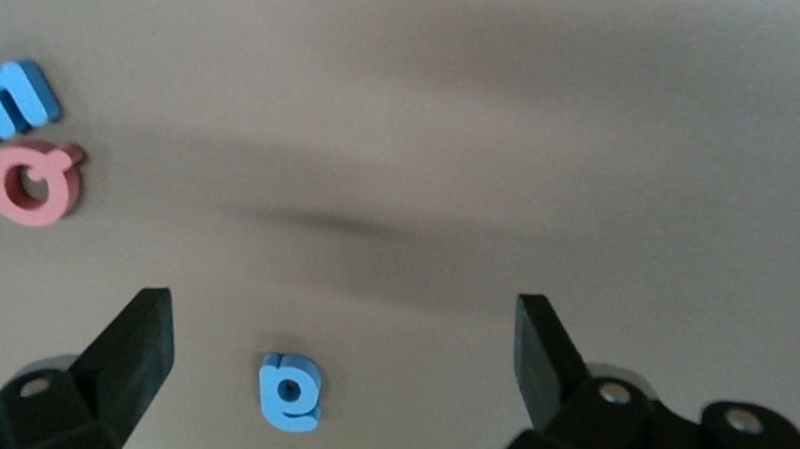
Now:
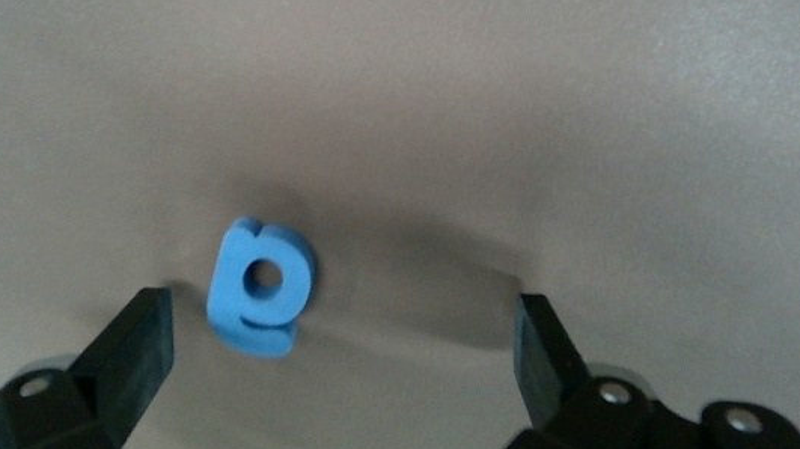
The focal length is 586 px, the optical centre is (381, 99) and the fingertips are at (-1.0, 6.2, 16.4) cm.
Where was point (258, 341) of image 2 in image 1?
[297, 423]
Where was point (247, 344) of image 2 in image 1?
[291, 426]
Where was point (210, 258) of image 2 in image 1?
[255, 387]
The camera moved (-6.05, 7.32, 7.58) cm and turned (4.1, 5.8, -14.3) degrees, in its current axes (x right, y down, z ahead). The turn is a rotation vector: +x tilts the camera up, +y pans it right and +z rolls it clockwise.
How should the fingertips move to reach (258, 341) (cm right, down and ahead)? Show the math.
In image 1: (297, 423)
Lens distortion: small
With the camera's turn undone = (297, 423) rotated by (-4.1, -5.8, 14.3) degrees = (142, 448)
Shift in x = 142 - 258 = -116 px
Pixels from centre = 142 - 381 = -239 px
Depth = (focal length × move right - pixels from centre × move ahead) / shift = (586 × (-6.05) - (-239) × 7.58) / (-116) = (-3545.3 - (-1811.62)) / (-116) = -1733.68 / (-116) = 14.9 cm
Right of the camera = (x - centre x) × depth / focal length = (258 - 381) × 14.9 / 586 = -3.1 cm
Down from the camera = (y - centre y) × depth / focal length = (341 - 99) × 14.9 / 586 = 6.2 cm
Offset = (right, down, depth) - fingertips = (-3.1, 6.2, 14.9) - (-1.0, 6.2, 16.4) = (-2.1, 0.0, -1.5) cm
Would the fingertips close on that exact spot? maybe
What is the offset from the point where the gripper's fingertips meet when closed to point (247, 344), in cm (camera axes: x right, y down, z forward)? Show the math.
In image 1: (291, 426)
Lens distortion: small
With the camera's turn undone = (291, 426) rotated by (-4.1, -5.8, 14.3) degrees = (134, 451)
Shift in x = 134 - 247 = -113 px
Pixels from centre = 134 - 381 = -247 px
Depth = (focal length × move right - pixels from centre × move ahead) / shift = (586 × (-6.05) - (-247) × 7.58) / (-113) = (-3545.3 - (-1872.26)) / (-113) = -1673.04 / (-113) = 14.8 cm
Right of the camera = (x - centre x) × depth / focal length = (247 - 381) × 14.8 / 586 = -3.4 cm
Down from the camera = (y - centre y) × depth / focal length = (344 - 99) × 14.8 / 586 = 6.2 cm
Offset = (right, down, depth) - fingertips = (-3.4, 6.2, 14.8) - (-1.0, 6.2, 16.4) = (-2.4, 0.0, -1.6) cm
Would the fingertips close on that exact spot? maybe
